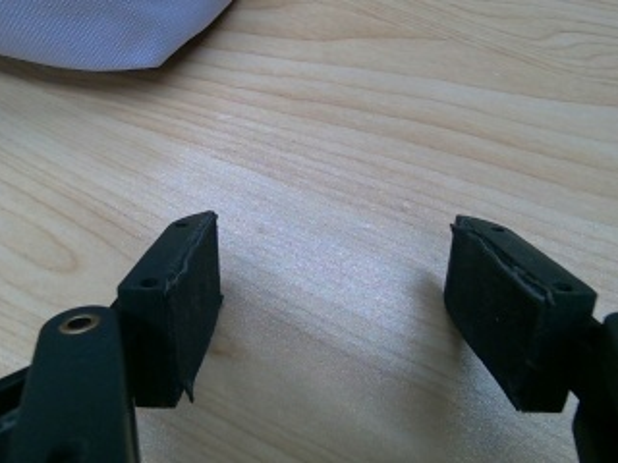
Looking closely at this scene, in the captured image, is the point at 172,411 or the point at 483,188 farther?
the point at 483,188

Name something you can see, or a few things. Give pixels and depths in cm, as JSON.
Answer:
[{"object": "case", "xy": [84, 29], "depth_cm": 11.6}]

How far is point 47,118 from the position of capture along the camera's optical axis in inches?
5.36

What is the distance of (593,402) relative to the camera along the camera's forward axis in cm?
6.5

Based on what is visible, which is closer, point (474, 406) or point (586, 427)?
point (586, 427)

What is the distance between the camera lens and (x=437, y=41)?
0.159 m

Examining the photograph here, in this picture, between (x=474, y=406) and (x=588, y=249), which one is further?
(x=588, y=249)

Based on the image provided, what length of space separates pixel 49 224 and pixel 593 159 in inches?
6.53

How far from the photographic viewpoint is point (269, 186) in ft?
0.413

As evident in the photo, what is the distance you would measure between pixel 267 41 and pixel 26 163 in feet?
0.304

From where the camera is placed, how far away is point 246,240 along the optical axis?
0.384 ft

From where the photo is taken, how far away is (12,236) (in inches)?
4.55

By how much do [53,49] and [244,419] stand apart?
0.382 ft

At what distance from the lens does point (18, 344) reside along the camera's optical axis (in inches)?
3.99

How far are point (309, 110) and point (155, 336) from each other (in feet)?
0.320

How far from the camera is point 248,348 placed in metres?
0.103

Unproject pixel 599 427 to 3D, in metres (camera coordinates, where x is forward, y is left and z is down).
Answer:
(0.064, -0.044, 0.029)

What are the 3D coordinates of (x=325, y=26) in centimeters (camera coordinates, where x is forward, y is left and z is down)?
(16.2, -0.6, -8.0)
